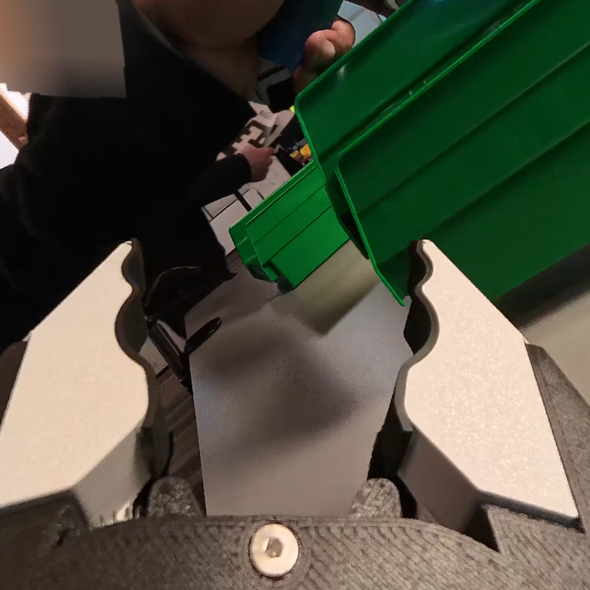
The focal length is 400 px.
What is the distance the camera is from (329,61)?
0.194 meters

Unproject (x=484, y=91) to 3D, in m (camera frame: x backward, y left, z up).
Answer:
(-0.154, -0.072, 0.079)

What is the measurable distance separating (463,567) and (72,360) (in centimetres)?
7.3

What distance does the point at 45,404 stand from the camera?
0.234 feet

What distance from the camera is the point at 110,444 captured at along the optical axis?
0.217 ft

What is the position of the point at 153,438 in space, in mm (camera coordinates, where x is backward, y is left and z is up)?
(-73, 26, -25)

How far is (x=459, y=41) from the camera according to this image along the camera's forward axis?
0.490 ft

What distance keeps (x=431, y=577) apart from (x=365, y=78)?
0.160 m

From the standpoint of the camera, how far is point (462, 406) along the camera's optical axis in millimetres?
77

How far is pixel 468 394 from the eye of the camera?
8.0 centimetres

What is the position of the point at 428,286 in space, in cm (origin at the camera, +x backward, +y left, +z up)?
(-10.8, -3.4, 0.3)

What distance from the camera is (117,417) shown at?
0.070 metres

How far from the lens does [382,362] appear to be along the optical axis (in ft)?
0.874

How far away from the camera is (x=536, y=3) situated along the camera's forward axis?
0.466 feet
